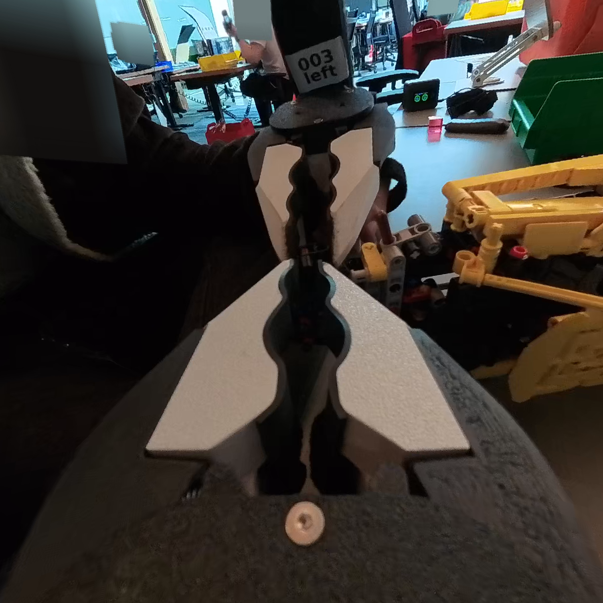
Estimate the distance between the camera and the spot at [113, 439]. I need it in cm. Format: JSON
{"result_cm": 6.7}
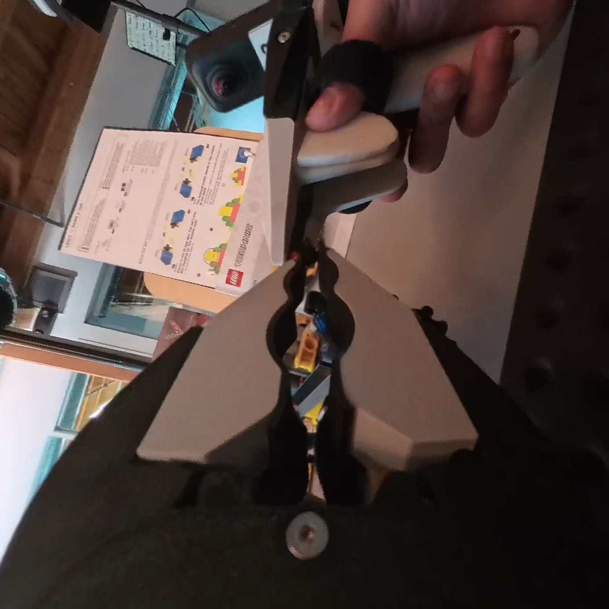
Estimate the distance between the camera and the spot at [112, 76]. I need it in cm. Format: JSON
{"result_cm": 377.7}
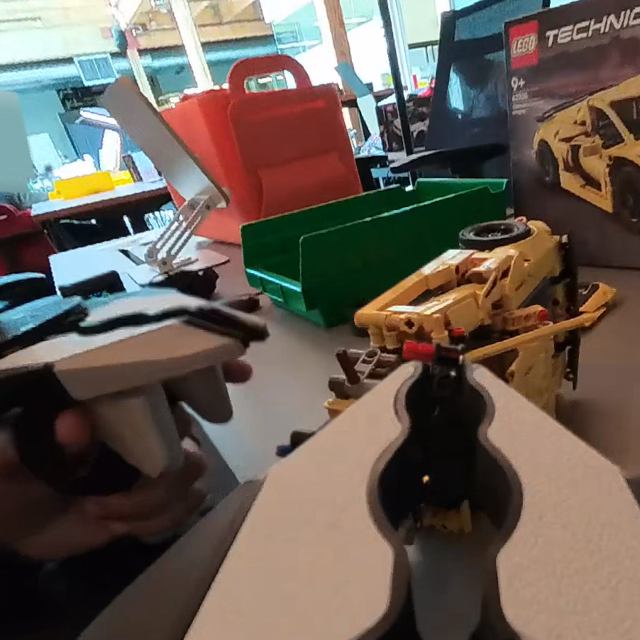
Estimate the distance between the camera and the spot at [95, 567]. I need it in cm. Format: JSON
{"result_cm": 31.7}
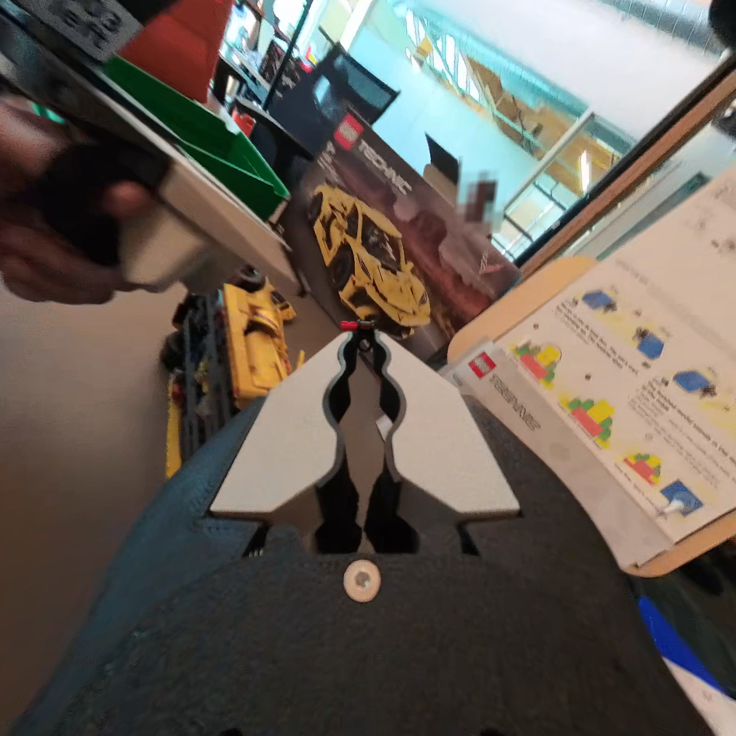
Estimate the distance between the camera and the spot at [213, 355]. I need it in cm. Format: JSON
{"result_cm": 22.6}
